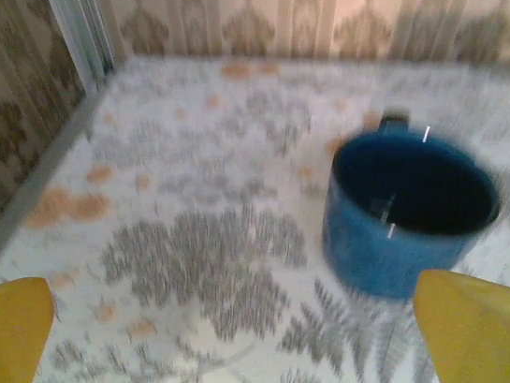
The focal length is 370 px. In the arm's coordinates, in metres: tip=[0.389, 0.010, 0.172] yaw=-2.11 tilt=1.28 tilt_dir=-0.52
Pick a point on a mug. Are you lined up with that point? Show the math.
Mug: pixel (409, 214)
Spot straight below the gripper: below the picture
Offset right in the picture: about 0.121 m
Offset up in the picture: about 0.117 m
Picture right, in the arm's axes = (cos(yaw), sin(yaw)) = (cos(-2.11), sin(-2.11)) = (-0.513, -0.858)
Picture up, in the arm's axes = (-sin(yaw), cos(yaw)) = (0.858, -0.513)
Move = offset right * picture right + offset up * picture up = 0.121 * (-0.513, -0.858) + 0.117 * (0.858, -0.513) = (0.038, -0.164) m
Target = tip + move = (0.389, 0.010) + (0.038, -0.164) = (0.427, -0.154) m
Length of the move = sqrt(0.038^2 + (-0.164)^2) = 0.168 m
Lined up (within 0.02 m)? 0.168 >= 0.02, so no
